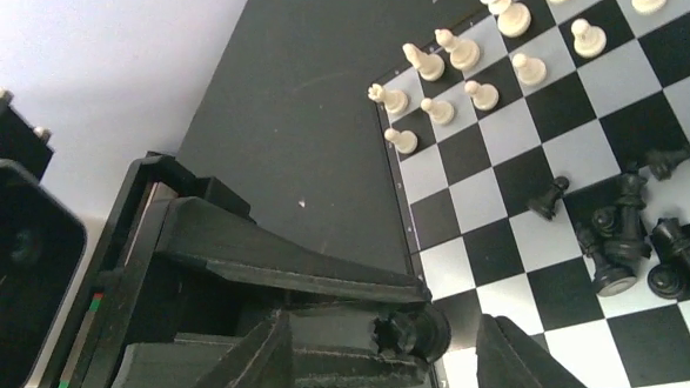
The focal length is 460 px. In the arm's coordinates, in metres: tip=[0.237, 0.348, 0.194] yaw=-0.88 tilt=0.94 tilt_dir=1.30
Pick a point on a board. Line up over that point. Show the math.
Board: at (670, 82)
Spot straight below the gripper: (601, 322)
Gap right in the picture ≈ 0.046 m
Gap up in the picture ≈ 0.112 m
Picture right, in the arm's axes = (cos(yaw), sin(yaw)) = (cos(-0.88), sin(-0.88)) = (0.637, -0.771)
Picture up, in the arm's axes = (-sin(yaw), cos(yaw)) = (0.771, 0.637)
Move = gap right × picture right + gap up × picture up = 0.046 × (0.637, -0.771) + 0.112 × (0.771, 0.637) = (0.116, 0.036) m
Target = tip + move = (0.237, 0.348) + (0.116, 0.036) = (0.353, 0.384) m
Distance to move = √(0.116² + 0.036²) = 0.121 m
Lined up already (within 0.02 m)? 0.121 ≥ 0.02, so no
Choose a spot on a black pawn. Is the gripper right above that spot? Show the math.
Black pawn: at (544, 203)
Spot straight below the gripper: (601, 322)
Gap right in the picture ≈ -0.017 m
Gap up in the picture ≈ 0.059 m
Picture right, in the arm's axes = (cos(yaw), sin(yaw)) = (cos(-0.88), sin(-0.88)) = (0.637, -0.771)
Picture up, in the arm's axes = (-sin(yaw), cos(yaw)) = (0.771, 0.637)
Move = gap right × picture right + gap up × picture up = -0.017 × (0.637, -0.771) + 0.059 × (0.771, 0.637) = (0.035, 0.051) m
Target = tip + move = (0.237, 0.348) + (0.035, 0.051) = (0.272, 0.399) m
Distance to move = √(0.035² + 0.051²) = 0.062 m
Lined up (within 0.02 m)? 0.062 ≥ 0.02, so no
